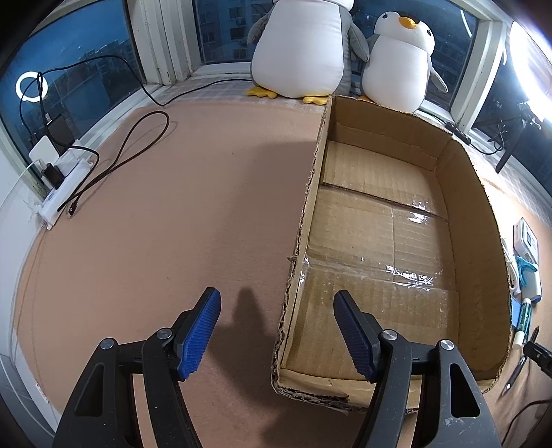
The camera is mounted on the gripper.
[request] Which has more distance from the camera: pixel (144, 179) or pixel (380, 209)?
A: pixel (144, 179)
B: pixel (380, 209)
[reply] A: pixel (144, 179)
[request] Tell me which of pixel (247, 131) and pixel (379, 113) is more distant from the lens.
A: pixel (379, 113)
B: pixel (247, 131)
[reply] B: pixel (247, 131)
[request] depth from camera for pixel (236, 307)
A: 28 centimeters
B: 15 centimeters
[reply] B: 15 centimeters
[request] the camera and pixel (301, 196) less than 10 centimeters apart?
A: No
B: Yes
[reply] A: No
[request] What distance separates pixel (184, 111) from the camera?
A: 30 centimeters
B: 17 centimeters
C: 6 centimeters
D: 10 centimeters
[reply] A: 30 centimeters
[request] how far is pixel (184, 111) from pixel (379, 113) in real life
A: 31 centimeters
B: 57 centimeters
[reply] A: 31 centimeters
[request] dist pixel (380, 209) to pixel (236, 307)?
A: 8 centimeters
B: 16 centimeters
C: 54 centimeters
D: 29 centimeters
[reply] B: 16 centimeters
[request] Roughly how far is pixel (247, 131) from pixel (144, 179) in the actual scene?
A: 22 centimeters
B: 15 centimeters
[reply] B: 15 centimeters
